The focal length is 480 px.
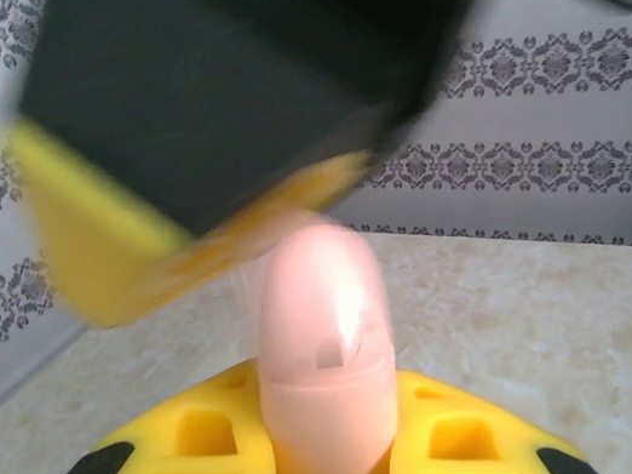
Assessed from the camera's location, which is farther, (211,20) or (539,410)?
(539,410)

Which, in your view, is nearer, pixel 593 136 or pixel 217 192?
pixel 217 192

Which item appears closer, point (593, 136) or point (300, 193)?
point (300, 193)

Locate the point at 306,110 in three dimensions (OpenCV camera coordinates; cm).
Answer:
(-0.1, -1.8, 6.8)

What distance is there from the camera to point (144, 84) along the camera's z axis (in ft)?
0.230

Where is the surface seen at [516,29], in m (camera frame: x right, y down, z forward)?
(0.238, -0.245, 0.546)

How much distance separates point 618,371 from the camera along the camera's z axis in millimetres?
403

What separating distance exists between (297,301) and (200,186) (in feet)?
0.071

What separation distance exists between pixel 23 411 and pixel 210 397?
0.520m

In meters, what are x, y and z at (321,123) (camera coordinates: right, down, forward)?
(0.001, -0.016, 0.068)

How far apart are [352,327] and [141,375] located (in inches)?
19.60

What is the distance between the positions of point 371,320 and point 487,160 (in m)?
0.625

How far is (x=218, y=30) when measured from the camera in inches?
2.73

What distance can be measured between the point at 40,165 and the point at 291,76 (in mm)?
40

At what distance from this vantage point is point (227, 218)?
2.72 inches

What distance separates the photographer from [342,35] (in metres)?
0.072

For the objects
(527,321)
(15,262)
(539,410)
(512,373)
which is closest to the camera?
(539,410)

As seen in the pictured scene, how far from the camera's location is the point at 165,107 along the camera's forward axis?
0.070 metres

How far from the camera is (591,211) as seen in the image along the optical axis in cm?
61.6

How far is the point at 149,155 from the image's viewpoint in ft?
0.229

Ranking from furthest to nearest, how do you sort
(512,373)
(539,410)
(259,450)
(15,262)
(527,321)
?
1. (15,262)
2. (527,321)
3. (512,373)
4. (539,410)
5. (259,450)

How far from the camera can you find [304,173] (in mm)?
72

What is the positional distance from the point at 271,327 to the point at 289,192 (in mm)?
22
